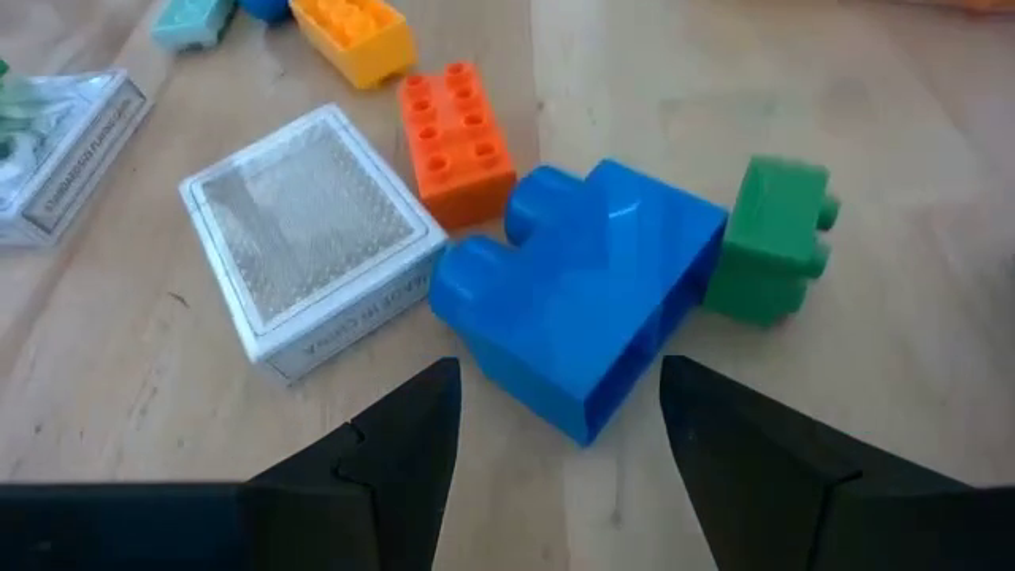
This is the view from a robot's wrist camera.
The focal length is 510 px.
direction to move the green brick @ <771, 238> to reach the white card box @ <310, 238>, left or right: left
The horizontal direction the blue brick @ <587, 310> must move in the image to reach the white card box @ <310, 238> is left.
